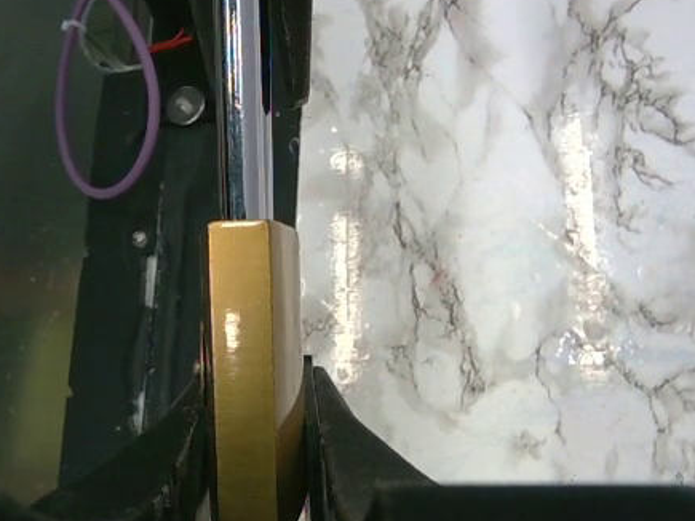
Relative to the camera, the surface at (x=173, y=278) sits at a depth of 0.423 m.
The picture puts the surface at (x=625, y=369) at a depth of 0.345 m.
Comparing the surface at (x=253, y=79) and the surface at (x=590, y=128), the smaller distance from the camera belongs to the surface at (x=253, y=79).
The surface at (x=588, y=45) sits 0.396 m from the camera.
